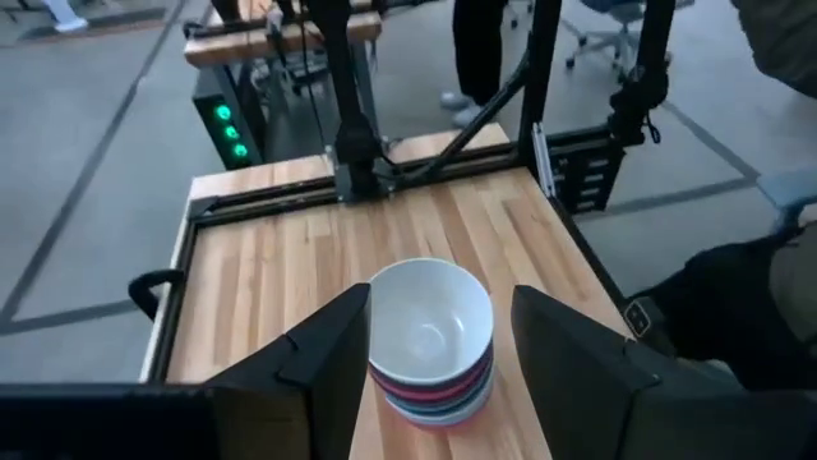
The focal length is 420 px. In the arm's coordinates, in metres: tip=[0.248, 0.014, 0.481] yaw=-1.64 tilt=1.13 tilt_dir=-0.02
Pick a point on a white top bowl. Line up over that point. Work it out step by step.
White top bowl: at (432, 312)
Going straight down, the gripper lands: below the picture
Offset right in the picture ≈ -0.020 m
Offset up in the picture ≈ 0.227 m
Picture right, in the arm's axes = (cos(yaw), sin(yaw)) = (cos(-1.64), sin(-1.64)) = (-0.069, -0.998)
Picture up, in the arm's axes = (-sin(yaw), cos(yaw)) = (0.998, -0.069)
Move = offset right · picture right + offset up · picture up = -0.020 · (-0.069, -0.998) + 0.227 · (0.998, -0.069) = (0.228, 0.004) m
New position = tip + move = (0.248, 0.014) + (0.228, 0.004) = (0.476, 0.018) m
Distance to move = √(0.228² + 0.004²) = 0.228 m
Lined up before moving (within 0.02 m)? 0.228 ≥ 0.02, so no
